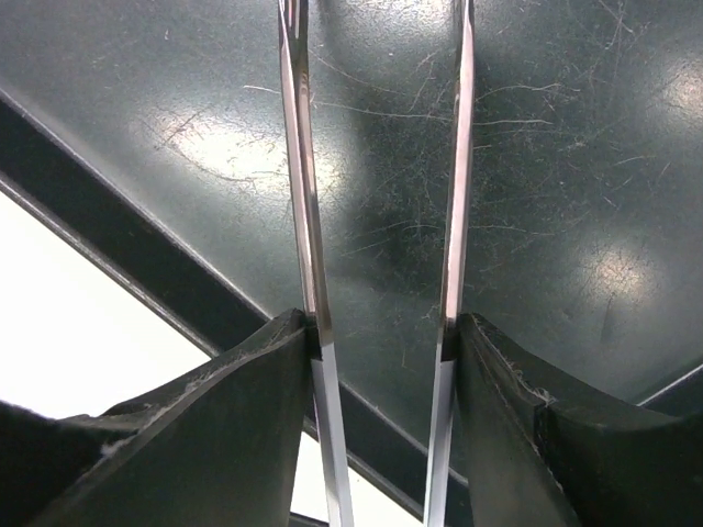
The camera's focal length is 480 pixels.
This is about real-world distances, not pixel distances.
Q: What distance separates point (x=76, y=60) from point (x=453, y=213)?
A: About 0.149 m, straight-line.
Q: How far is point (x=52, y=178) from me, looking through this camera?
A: It's about 0.187 m away.
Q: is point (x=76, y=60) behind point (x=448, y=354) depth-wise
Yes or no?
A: Yes
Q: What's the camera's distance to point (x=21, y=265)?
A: Somewhere near 0.222 m.
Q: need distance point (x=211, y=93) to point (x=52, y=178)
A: Around 0.069 m, point to point.
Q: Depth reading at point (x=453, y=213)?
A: Looks like 0.180 m.
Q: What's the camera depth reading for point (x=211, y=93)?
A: It's about 0.178 m away.
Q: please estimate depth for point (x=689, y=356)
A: Depth: 0.191 m.
